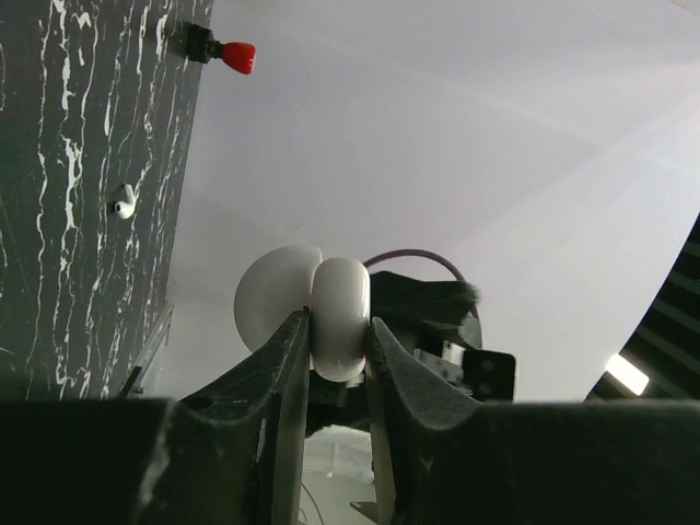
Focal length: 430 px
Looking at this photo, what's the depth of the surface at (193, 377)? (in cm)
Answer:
85.4
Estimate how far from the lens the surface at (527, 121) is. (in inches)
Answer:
28.6
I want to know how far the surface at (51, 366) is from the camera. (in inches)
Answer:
12.1
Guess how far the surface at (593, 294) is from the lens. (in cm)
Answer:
87.3
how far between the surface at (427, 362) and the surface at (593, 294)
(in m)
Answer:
0.743
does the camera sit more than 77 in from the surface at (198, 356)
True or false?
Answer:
False
